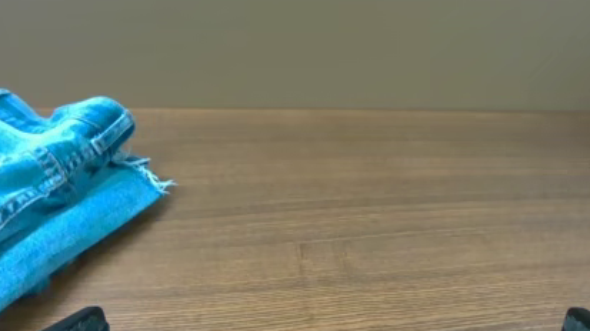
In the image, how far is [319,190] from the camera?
460 mm

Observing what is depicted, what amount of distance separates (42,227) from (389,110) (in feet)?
1.475

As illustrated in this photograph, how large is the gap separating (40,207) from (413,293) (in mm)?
275

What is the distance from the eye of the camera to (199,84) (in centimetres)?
60.1

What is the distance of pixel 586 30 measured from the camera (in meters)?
0.609

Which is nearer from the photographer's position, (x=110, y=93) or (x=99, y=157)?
(x=99, y=157)

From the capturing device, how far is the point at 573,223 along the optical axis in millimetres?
428

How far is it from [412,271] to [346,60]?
0.327 m

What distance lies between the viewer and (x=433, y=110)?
2.135 feet

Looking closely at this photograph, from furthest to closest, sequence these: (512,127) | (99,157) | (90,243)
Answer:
1. (512,127)
2. (99,157)
3. (90,243)

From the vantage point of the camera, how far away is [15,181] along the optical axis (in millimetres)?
339

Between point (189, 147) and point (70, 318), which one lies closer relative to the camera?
point (70, 318)

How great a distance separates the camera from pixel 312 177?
48.1 cm

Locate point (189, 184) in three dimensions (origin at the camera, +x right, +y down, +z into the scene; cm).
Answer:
(-10.0, 1.9, 45.8)

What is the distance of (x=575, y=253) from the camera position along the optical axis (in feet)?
1.271

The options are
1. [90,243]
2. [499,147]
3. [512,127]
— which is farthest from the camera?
[512,127]

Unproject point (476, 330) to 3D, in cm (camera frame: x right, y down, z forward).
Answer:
(12.7, 11.6, 31.3)

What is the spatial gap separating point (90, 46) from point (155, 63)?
72 mm

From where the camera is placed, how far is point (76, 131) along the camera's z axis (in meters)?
0.380

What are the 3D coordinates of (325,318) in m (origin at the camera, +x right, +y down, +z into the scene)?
(0.021, 0.106, 0.319)

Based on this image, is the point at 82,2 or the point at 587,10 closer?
the point at 82,2

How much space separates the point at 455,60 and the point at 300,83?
214mm

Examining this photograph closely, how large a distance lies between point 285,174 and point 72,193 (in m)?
0.196
